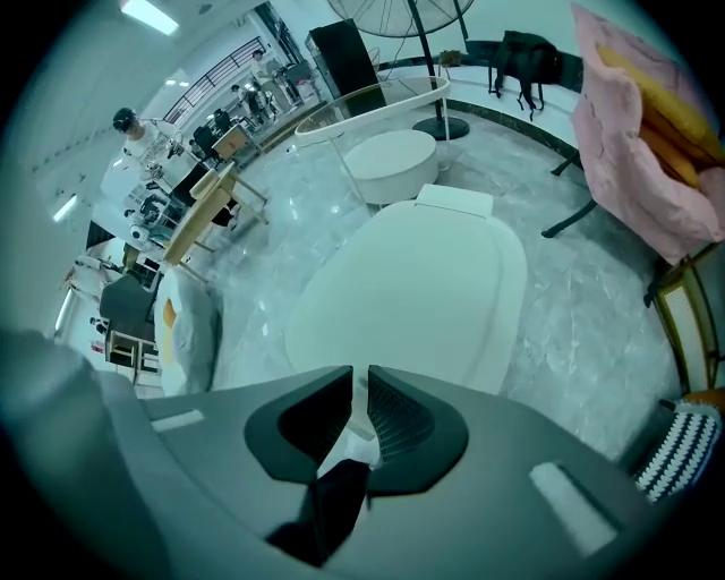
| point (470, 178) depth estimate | 680 mm |
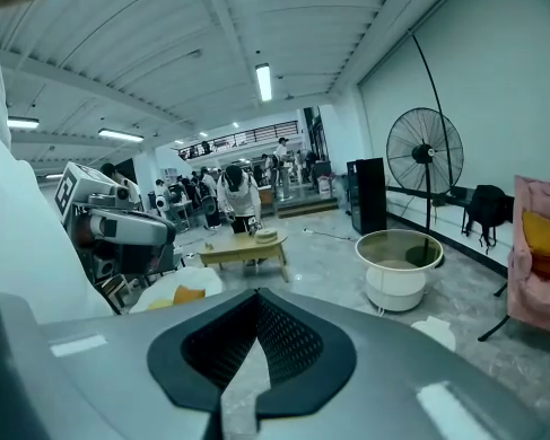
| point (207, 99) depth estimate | 2804 mm |
